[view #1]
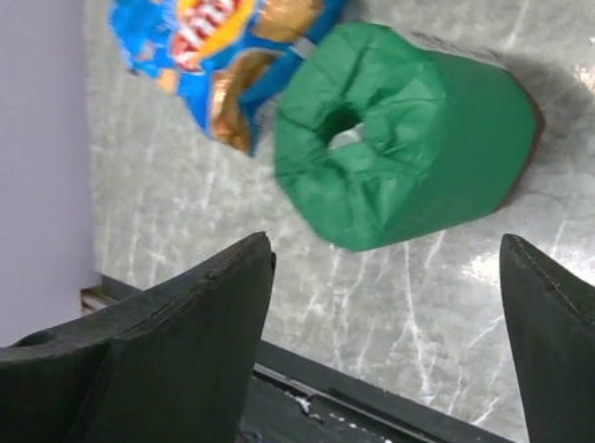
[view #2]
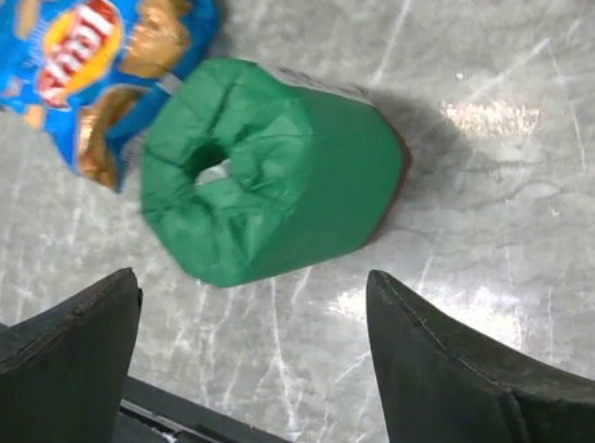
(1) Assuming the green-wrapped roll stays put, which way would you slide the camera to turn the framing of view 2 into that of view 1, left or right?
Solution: Left.
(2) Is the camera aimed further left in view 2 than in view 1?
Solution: No.
